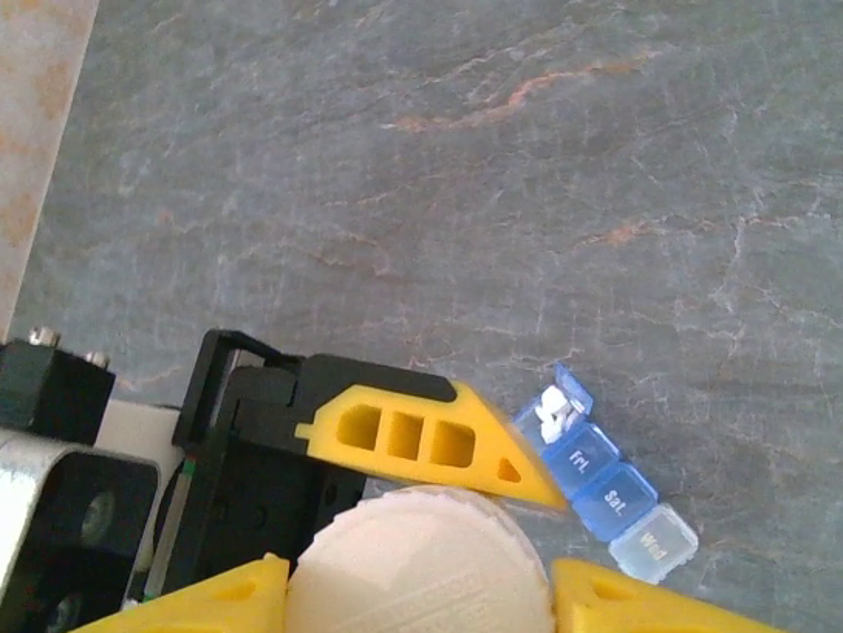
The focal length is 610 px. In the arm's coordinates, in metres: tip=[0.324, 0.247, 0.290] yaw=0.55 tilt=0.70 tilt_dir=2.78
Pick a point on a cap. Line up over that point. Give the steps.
Cap: pixel (419, 618)
Where the gripper would land: (427, 590)
Gap right in the image ≈ 0.004 m
Gap up in the image ≈ -0.001 m
Image right, in the arm's axes = (cos(yaw), sin(yaw)) = (cos(0.55), sin(0.55)) = (0.853, 0.523)
Image up, in the arm's axes = (-sin(yaw), cos(yaw)) = (-0.523, 0.853)
Move = gap right · image right + gap up · image up = 0.004 · (0.853, 0.523) + (-0.001) · (-0.523, 0.853) = (0.004, 0.001) m
New position = tip + move = (0.324, 0.247) + (0.004, 0.001) = (0.328, 0.248) m
Distance to move = √(0.004² + 0.001²) = 0.004 m
Lined up already (within 0.02 m)? 0.004 < 0.02, so yes
